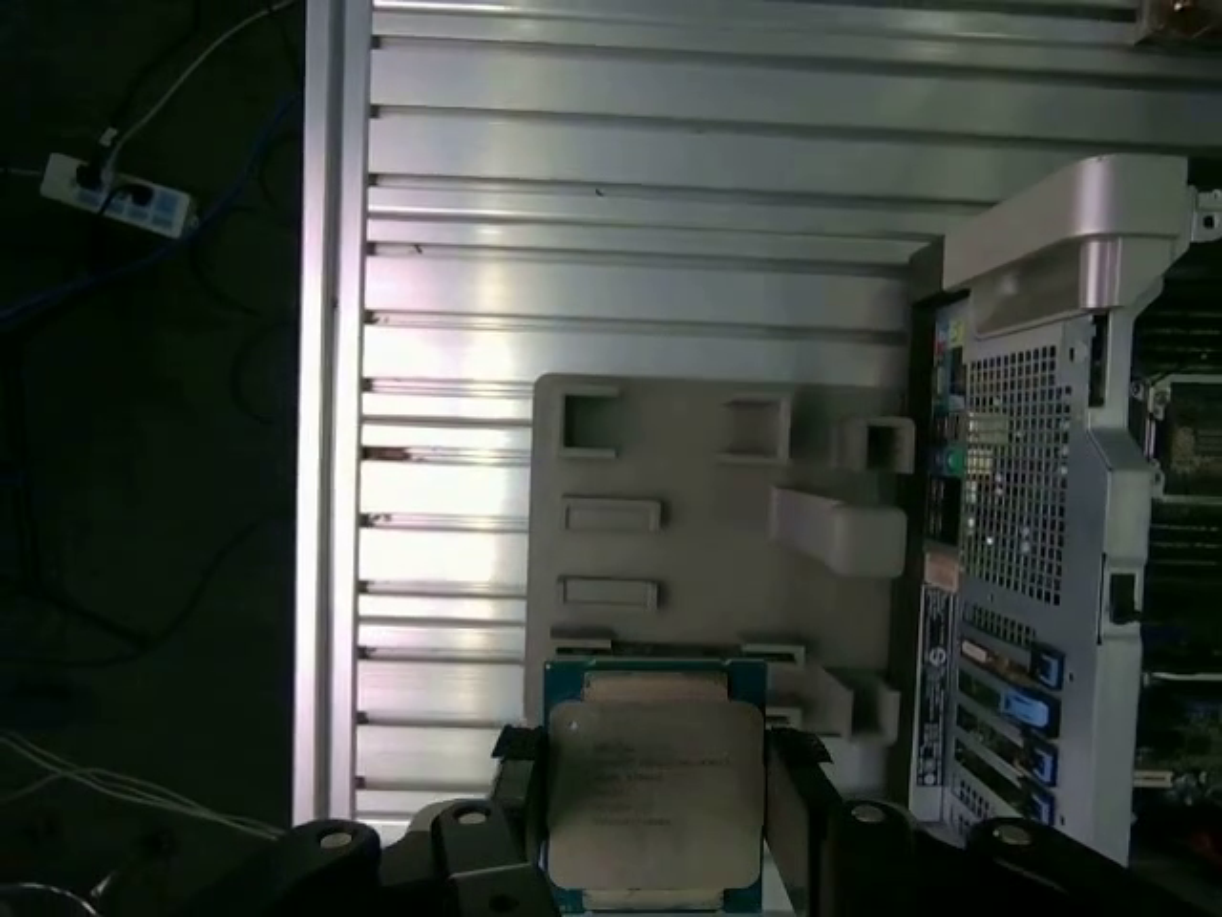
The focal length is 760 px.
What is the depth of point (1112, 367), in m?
0.297
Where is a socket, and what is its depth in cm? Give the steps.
Position in the image: (167, 214)
Edge pixels: (44, 173), (193, 220)
Size in the image = sqrt((193 - 44)^2 + (220 - 173)^2) = 156 px
Physical size ≈ 24.1 cm
Depth = focal length * physical size / size in the image = 760 * 24.1 / 156 = 117.4 cm
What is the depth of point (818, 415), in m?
0.443
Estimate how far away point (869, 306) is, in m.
0.446
